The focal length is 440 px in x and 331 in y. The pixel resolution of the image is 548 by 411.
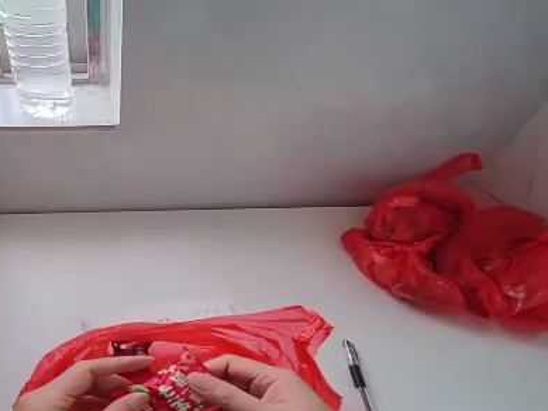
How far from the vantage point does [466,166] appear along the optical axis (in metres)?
0.731

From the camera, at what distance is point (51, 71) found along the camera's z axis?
18.63 inches

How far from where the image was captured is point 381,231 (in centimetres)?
61.4

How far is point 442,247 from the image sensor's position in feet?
2.137

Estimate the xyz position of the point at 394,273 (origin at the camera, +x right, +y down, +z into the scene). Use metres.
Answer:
(0.127, 0.101, 0.545)

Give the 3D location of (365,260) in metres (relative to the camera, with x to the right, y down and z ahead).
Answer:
(0.103, 0.090, 0.580)

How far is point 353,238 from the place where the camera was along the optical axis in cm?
62.7

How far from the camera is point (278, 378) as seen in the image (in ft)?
0.990

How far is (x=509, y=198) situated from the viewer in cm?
73.7

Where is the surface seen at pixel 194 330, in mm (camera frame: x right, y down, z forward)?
(-62, 139, 364)

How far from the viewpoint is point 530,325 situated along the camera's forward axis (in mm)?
563

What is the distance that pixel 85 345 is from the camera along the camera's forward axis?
1.036ft
